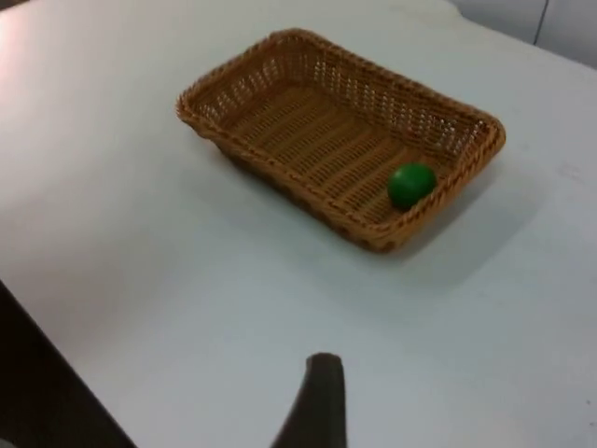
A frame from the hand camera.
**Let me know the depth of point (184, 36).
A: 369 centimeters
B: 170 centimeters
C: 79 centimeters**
C

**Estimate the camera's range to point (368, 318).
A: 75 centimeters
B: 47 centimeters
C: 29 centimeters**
B

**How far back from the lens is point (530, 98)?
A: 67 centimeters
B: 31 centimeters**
A

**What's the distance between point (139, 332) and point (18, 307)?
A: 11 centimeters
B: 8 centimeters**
A

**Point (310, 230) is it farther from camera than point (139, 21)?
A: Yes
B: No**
B

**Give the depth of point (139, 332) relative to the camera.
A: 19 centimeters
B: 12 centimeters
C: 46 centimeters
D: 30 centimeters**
C

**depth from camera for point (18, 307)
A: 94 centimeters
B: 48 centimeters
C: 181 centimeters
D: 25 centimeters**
B

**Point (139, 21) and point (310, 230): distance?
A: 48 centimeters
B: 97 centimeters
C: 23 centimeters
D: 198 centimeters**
A

